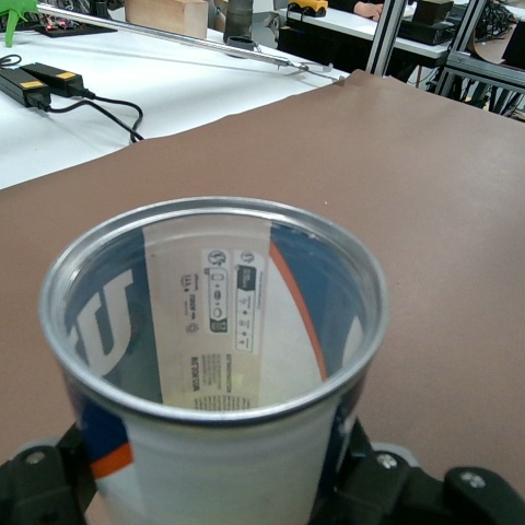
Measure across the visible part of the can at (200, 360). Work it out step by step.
True span ≈ 7.4 cm
Edge pixels: (58, 360), (370, 360)
Span in the image = 370 - 58 = 312 px
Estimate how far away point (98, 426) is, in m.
0.095
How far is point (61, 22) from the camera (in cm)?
105.5
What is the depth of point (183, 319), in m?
0.173
